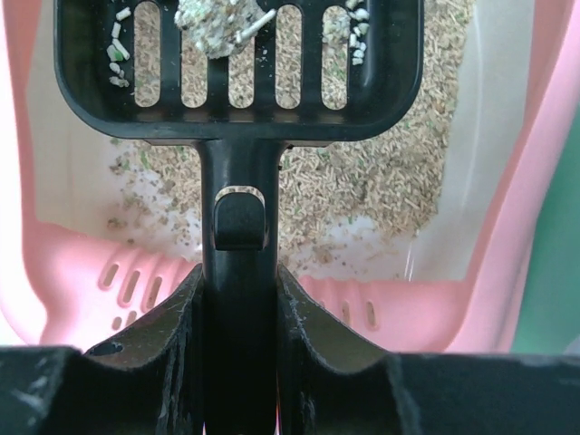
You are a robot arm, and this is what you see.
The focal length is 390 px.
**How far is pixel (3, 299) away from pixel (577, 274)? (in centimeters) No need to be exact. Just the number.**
26

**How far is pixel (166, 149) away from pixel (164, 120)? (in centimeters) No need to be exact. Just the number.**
17

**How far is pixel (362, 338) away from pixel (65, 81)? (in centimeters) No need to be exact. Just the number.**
10

